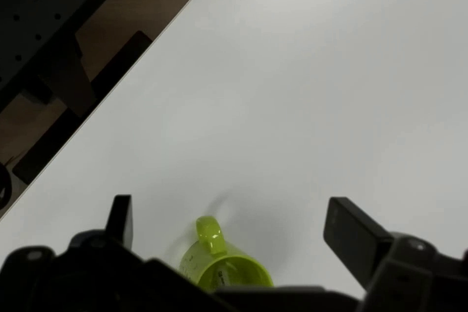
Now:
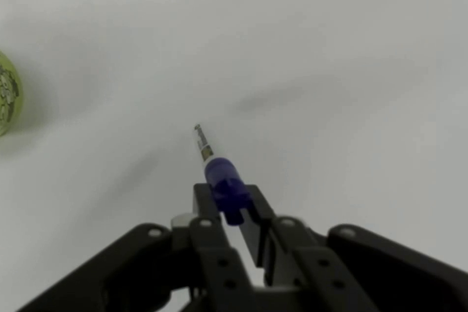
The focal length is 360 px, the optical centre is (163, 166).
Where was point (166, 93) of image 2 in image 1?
hidden
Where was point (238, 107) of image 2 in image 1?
hidden
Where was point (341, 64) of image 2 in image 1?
[456, 196]
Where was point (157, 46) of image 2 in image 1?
hidden
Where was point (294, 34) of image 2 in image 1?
[421, 187]
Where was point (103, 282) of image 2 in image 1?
on the gripper
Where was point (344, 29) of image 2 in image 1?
[449, 176]
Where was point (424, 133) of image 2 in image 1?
out of view
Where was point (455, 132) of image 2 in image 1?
out of view
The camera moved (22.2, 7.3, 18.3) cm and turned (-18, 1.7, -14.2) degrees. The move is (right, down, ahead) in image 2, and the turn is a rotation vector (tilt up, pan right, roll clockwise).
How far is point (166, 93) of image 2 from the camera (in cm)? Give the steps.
In image 1: hidden, so can't triangulate
Depth ≈ 31.8 cm
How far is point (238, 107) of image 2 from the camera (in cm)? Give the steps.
In image 1: hidden, so can't triangulate
Depth ≈ 32.8 cm
